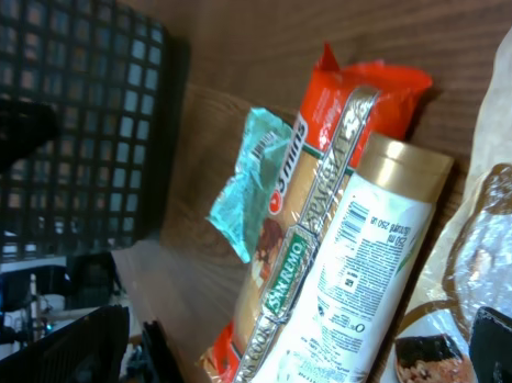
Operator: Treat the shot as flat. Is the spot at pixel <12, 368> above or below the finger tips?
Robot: below
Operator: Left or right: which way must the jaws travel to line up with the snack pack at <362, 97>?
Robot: right
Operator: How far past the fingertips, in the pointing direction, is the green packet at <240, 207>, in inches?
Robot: 8.8
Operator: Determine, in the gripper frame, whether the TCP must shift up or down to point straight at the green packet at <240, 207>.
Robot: down
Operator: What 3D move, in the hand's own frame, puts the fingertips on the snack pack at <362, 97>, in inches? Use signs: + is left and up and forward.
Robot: -1.5, 1.4, 5.9
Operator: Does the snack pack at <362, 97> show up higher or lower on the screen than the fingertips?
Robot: higher
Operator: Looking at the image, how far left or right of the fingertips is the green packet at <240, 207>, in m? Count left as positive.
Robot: 0.054
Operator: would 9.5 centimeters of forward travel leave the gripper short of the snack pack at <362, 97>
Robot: yes
